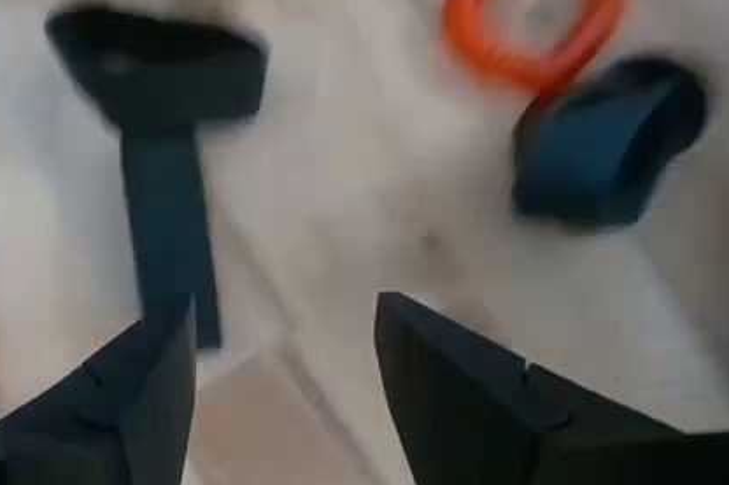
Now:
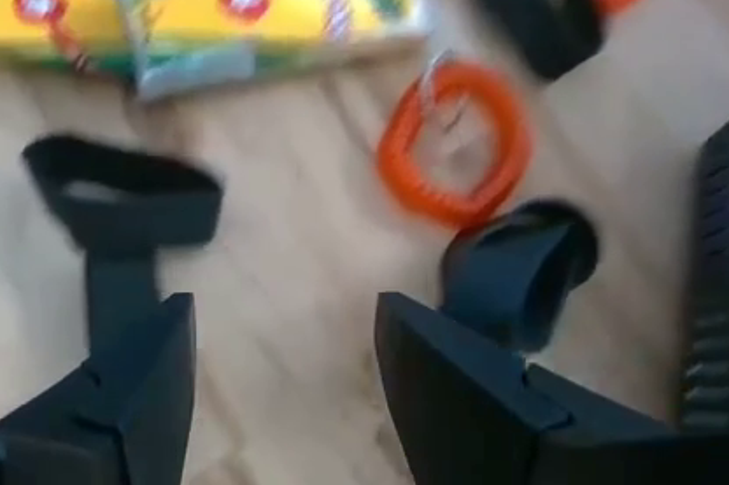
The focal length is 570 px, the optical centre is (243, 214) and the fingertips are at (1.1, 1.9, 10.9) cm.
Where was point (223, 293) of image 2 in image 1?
[271, 172]
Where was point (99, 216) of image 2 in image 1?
[132, 93]
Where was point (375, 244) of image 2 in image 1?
[440, 113]
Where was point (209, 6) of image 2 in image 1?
out of view
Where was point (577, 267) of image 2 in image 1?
[680, 130]
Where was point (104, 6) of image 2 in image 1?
out of view
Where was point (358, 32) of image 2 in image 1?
out of view
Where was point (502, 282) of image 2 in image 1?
[588, 153]
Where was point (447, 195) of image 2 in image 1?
[524, 56]
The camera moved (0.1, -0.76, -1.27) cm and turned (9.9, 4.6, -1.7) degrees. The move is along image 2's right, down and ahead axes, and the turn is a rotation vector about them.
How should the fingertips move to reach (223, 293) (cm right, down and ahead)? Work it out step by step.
In image 1: (271, 172)
Lens distortion: small
With the camera's turn undone = (271, 172) rotated by (-9.9, -4.6, 1.7) degrees = (225, 271)
Parallax in y = 271 - 293 = -22 px
Pixels from centre = 271 - 214 = 57 px
Depth = (focal length * move down - pixels from centre * move ahead) / parallax = (570 * (-0.76) - 57 * (-1.27)) / (-22) = (-433.2 - (-72.39)) / (-22) = -360.81 / (-22) = 16.4 cm
Right of the camera = (x - centre x) * depth / focal length = (223 - 243) * 16.4 / 570 = -0.6 cm
Down from the camera = (y - centre y) * depth / focal length = (293 - 214) * 16.4 / 570 = 2.3 cm
Offset = (right, down, depth) - fingertips = (-0.6, 2.3, 16.4) - (1.1, 1.9, 10.9) = (-1.7, 0.4, 5.5) cm
Between the fingers? no
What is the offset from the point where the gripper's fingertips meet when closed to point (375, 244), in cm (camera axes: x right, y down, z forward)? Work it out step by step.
In image 1: (440, 113)
Lens distortion: small
With the camera's turn undone = (440, 113) rotated by (-9.9, -4.6, 1.7) degrees = (389, 219)
Parallax in y = 219 - 244 = -25 px
Pixels from centre = 219 - 214 = 5 px
Depth = (focal length * move down - pixels from centre * move ahead) / parallax = (570 * (-0.76) - 5 * (-1.27)) / (-25) = (-433.2 - (-6.35)) / (-25) = -426.85 / (-25) = 17.1 cm
Right of the camera = (x - centre x) * depth / focal length = (375 - 243) * 17.1 / 570 = 4.0 cm
Down from the camera = (y - centre y) * depth / focal length = (244 - 214) * 17.1 / 570 = 0.9 cm
Offset = (right, down, depth) - fingertips = (4.0, 0.9, 17.1) - (1.1, 1.9, 10.9) = (2.9, -1.0, 6.2) cm
Between the fingers? no
